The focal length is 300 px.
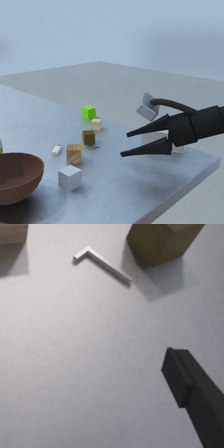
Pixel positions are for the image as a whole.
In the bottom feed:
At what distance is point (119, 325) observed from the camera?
0.164 metres

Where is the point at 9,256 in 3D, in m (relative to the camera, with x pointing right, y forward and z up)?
(-0.058, 0.165, 0.046)

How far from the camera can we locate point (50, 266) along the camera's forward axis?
0.560 ft

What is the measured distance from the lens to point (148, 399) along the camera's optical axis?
147 millimetres

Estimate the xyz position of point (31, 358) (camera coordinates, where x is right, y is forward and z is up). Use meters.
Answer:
(-0.038, 0.137, -0.011)

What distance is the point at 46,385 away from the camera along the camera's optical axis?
0.133 m

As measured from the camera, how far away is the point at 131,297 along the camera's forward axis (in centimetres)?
17.7

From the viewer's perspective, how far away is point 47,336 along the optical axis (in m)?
0.146

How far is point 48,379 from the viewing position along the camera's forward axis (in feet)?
0.442

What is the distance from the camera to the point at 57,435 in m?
0.124

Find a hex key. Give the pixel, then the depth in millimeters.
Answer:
(103, 263), 181 millimeters
